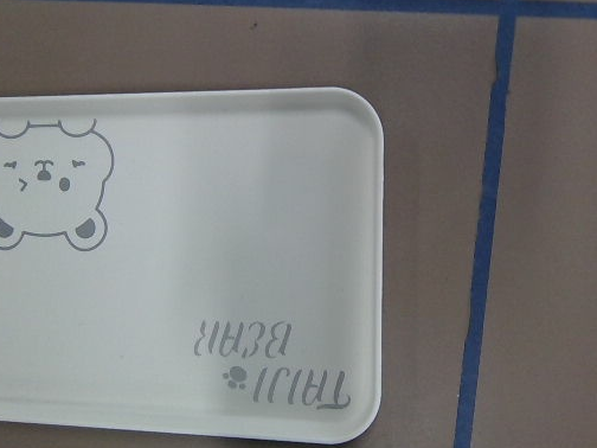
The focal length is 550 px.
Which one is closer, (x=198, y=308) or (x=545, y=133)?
(x=545, y=133)

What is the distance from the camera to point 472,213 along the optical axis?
1.115 ft

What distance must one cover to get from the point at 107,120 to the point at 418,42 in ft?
0.70

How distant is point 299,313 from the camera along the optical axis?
35.6cm

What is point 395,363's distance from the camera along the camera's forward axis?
347 millimetres

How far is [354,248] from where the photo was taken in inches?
13.76

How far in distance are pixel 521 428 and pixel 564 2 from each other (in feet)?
0.86

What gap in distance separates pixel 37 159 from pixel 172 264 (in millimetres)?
122

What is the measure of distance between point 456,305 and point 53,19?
33.5 centimetres

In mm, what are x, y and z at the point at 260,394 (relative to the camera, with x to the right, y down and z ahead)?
(-25, 112, 360)

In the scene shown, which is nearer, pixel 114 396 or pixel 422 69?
pixel 422 69

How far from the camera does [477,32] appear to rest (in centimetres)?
34.0

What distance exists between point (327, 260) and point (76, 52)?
0.740 ft

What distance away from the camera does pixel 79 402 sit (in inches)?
14.93

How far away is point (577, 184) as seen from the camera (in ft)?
1.08

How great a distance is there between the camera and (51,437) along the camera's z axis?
1.262 ft

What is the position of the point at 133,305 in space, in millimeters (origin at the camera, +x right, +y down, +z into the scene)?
(-113, 55, 375)

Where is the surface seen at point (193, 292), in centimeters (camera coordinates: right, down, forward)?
(-7.0, 4.6, 36.8)

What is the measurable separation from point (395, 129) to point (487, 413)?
7.35 inches

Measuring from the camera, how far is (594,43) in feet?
1.08

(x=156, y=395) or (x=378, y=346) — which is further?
(x=156, y=395)
